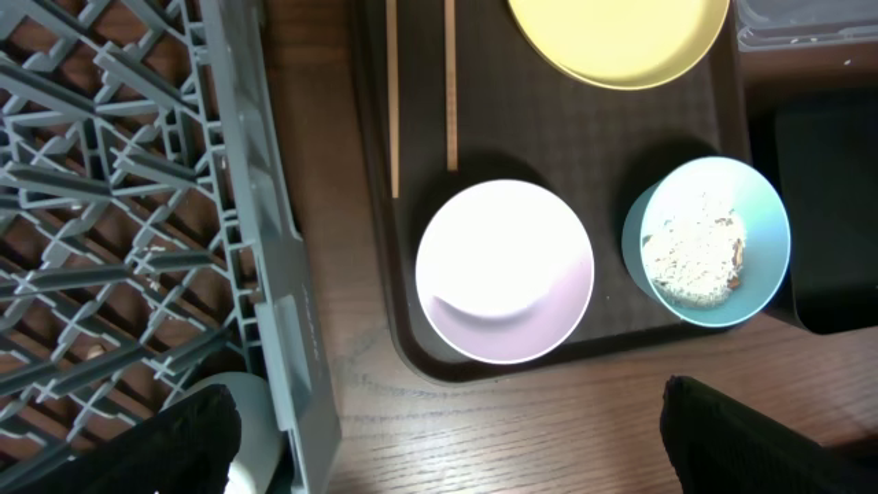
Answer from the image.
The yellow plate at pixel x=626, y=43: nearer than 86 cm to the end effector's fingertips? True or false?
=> true
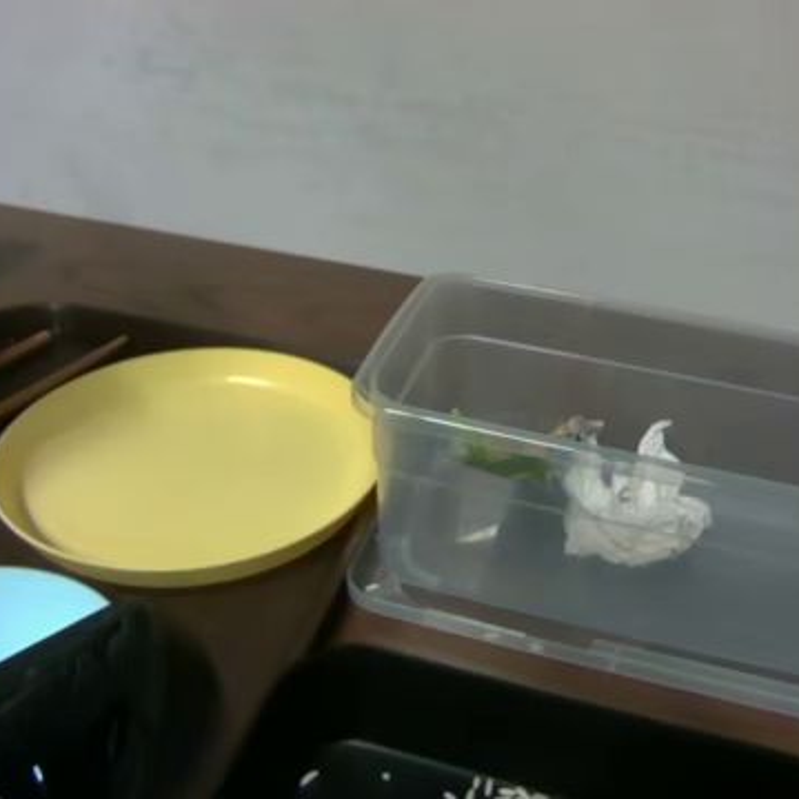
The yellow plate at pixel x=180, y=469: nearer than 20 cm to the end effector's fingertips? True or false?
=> false
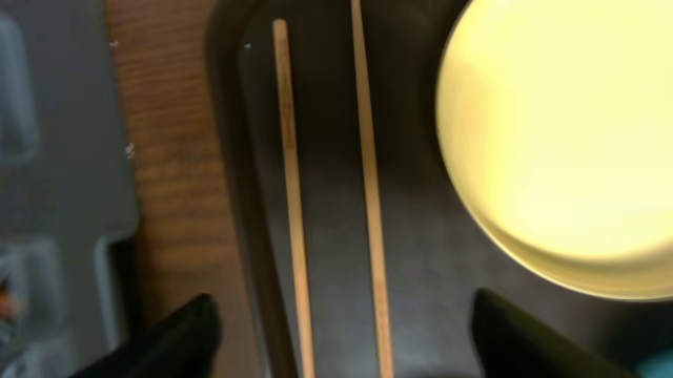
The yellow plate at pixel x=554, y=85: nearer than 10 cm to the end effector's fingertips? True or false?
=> false
